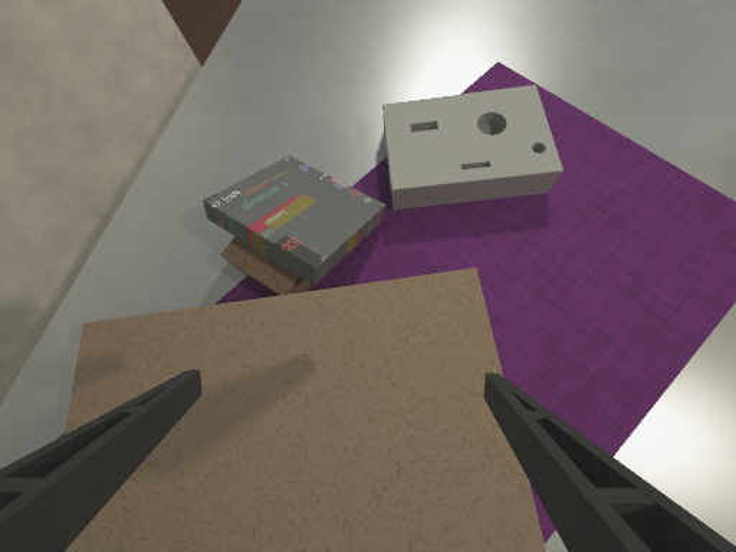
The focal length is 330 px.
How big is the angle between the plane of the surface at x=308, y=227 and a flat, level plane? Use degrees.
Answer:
about 26°
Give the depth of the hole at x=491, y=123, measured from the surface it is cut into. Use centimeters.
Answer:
about 1.3 cm
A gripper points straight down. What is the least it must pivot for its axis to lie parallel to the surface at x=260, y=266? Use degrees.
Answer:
about 90°
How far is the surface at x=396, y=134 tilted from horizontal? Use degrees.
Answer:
about 0°
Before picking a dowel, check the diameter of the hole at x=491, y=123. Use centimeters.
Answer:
about 2.4 cm
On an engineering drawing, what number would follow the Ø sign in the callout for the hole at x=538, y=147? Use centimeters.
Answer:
about 1.1 cm
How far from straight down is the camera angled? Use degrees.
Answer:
about 20°
